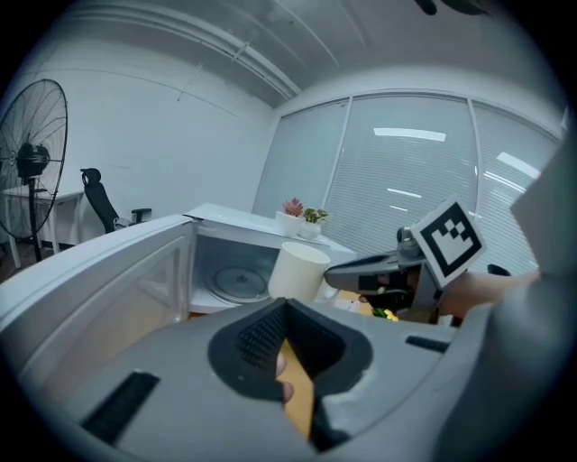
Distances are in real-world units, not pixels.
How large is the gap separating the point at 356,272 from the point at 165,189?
6.326ft

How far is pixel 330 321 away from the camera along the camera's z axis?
6.5 cm

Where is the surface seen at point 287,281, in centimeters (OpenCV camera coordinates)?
(0.0, 7.2, 18.6)

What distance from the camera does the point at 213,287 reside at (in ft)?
1.12

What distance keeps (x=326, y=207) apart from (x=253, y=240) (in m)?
0.97

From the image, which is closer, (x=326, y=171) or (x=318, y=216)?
(x=318, y=216)

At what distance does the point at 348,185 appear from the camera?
101.0 cm

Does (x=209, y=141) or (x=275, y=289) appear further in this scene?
(x=209, y=141)

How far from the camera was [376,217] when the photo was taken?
2.786 ft

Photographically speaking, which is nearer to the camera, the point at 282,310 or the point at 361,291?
the point at 282,310

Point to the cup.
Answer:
[297,272]

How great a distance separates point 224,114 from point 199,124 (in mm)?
375

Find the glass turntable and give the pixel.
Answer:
(236, 282)

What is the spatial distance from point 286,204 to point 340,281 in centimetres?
19.5

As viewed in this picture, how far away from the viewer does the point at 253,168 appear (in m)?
1.79

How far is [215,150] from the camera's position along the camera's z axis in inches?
57.64

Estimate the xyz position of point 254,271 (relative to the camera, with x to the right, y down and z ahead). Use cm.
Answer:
(-12.6, 15.9, 51.0)

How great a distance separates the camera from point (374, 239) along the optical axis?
2.766 ft

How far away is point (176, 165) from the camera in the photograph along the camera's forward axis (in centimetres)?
124.5
